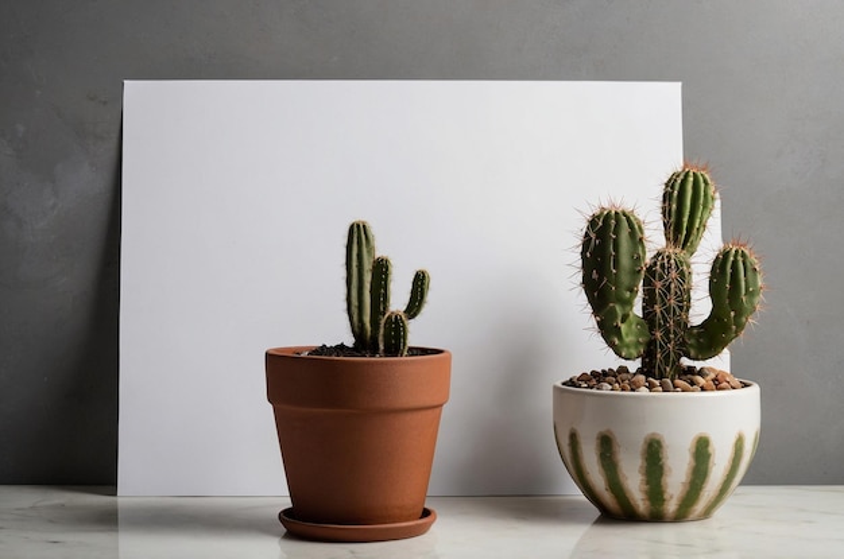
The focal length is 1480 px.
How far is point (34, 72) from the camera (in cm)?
122.3
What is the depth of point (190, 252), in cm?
119.1
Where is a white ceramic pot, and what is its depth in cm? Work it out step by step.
Pixel: (657, 447)
Opposite edges: (557, 445), (754, 450)
Apparent size = √((754 - 557)² + (450 - 445)²) = 197 px
Physical size ≈ 14.1 cm
Distance from the camera = focal length · physical size / apparent size = 1480 · 14.1 / 197 = 105.9 cm
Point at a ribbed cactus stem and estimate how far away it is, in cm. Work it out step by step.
Pixel: (665, 279)
Opposite edges: (668, 179), (678, 371)
Apparent size = √((678 - 668)² + (371 - 179)²) = 192 px
Physical size ≈ 14.1 cm
Distance from the camera = focal length · physical size / apparent size = 1480 · 14.1 / 192 = 108.7 cm
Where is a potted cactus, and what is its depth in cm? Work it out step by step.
Pixel: (669, 393)
Opposite edges: (653, 517), (674, 173)
Apparent size = √((674 - 653)² + (517 - 173)²) = 345 px
Physical size ≈ 25.2 cm
Distance from the camera = focal length · physical size / apparent size = 1480 · 25.2 / 345 = 108.1 cm
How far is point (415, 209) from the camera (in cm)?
120.2
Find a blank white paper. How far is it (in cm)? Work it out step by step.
Pixel: (422, 202)
Opposite edges: (123, 319), (681, 162)
Apparent size = √((681 - 123)² + (319 - 162)²) = 580 px
Physical size ≈ 47.0 cm
Distance from the camera = focal length · physical size / apparent size = 1480 · 47.0 / 580 = 119.9 cm
